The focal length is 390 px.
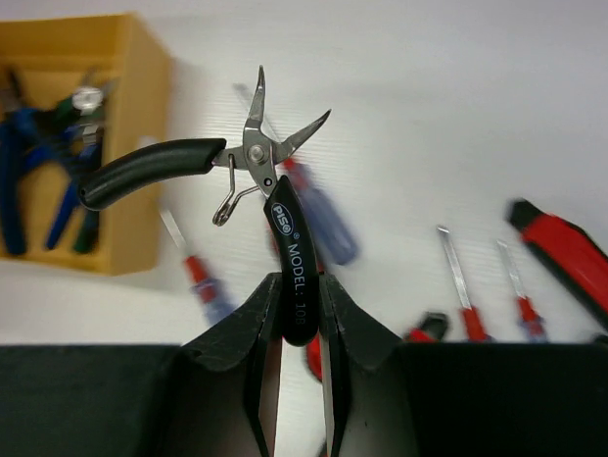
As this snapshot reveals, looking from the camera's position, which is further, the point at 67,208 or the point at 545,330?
the point at 67,208

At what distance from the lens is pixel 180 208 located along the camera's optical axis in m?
0.322

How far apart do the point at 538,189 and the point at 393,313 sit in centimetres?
13.9

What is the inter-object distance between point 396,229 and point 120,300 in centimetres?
23.6

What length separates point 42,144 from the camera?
0.289 m

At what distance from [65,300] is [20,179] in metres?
0.113

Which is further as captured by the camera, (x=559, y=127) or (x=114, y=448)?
(x=559, y=127)

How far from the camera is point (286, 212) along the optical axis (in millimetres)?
130

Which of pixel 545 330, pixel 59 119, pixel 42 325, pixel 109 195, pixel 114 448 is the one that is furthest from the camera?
pixel 42 325

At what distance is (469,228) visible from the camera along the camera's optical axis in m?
0.284

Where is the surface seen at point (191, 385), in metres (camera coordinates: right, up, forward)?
(-0.012, -0.017, 0.042)

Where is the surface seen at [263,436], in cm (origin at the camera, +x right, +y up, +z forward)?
(-0.8, -4.3, 8.0)

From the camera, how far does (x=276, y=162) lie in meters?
0.132

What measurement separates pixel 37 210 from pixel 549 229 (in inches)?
16.32

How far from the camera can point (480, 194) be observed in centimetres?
28.5

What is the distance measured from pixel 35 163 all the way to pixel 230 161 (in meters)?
0.295

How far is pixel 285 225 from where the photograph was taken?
0.130 m

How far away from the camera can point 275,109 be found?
31.4cm

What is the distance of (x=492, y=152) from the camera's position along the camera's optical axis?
0.936ft

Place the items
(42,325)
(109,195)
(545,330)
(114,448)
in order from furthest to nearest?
(42,325), (545,330), (109,195), (114,448)

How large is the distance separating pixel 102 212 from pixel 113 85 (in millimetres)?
109

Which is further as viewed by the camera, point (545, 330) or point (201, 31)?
point (201, 31)

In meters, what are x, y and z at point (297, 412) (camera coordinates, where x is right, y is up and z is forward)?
(-0.005, -0.142, 0.297)
